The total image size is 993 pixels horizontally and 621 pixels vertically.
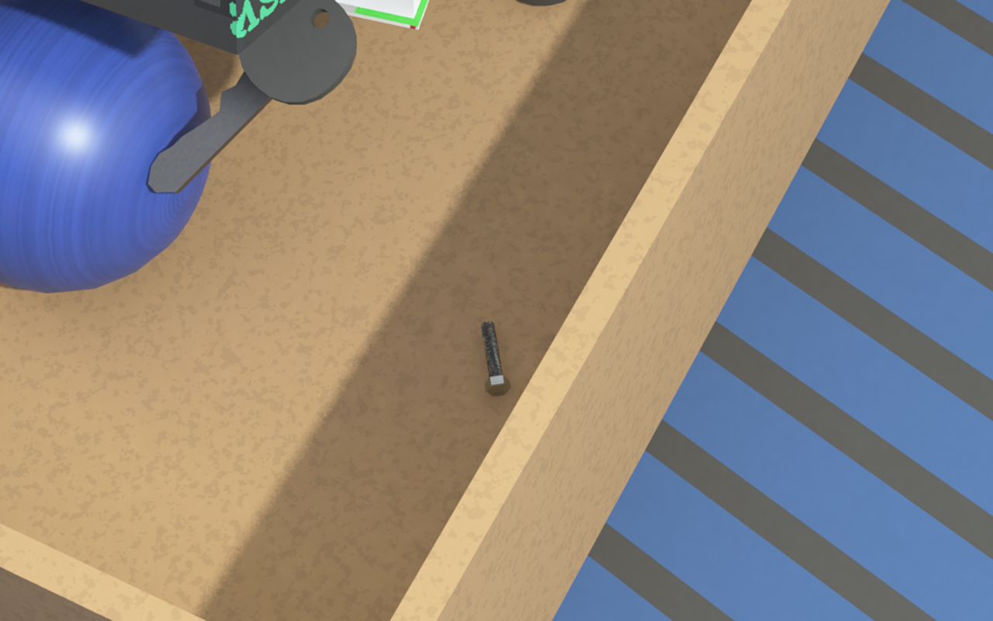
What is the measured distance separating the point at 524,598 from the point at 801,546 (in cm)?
6.8

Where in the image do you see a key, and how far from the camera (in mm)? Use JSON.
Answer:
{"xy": [268, 74], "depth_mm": 480}

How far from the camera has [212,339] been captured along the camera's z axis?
0.52 meters

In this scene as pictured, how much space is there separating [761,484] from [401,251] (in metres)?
0.10

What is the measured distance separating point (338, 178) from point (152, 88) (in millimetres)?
65

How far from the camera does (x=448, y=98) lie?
548mm

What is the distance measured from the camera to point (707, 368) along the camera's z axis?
51.0 centimetres

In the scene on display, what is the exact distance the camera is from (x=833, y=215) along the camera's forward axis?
530mm

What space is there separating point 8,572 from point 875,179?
0.731 ft

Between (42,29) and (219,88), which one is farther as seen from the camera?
(219,88)

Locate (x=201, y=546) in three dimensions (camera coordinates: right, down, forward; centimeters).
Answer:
(-6.1, 4.8, 49.0)

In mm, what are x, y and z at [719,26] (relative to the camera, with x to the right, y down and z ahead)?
(52, -66, 556)

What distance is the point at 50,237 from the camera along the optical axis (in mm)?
482

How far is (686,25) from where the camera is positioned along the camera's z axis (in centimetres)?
55.6

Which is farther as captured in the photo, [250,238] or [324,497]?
[250,238]

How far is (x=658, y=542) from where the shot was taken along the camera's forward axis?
48.9 cm

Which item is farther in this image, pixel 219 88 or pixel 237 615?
pixel 219 88

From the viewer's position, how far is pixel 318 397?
50.7 cm
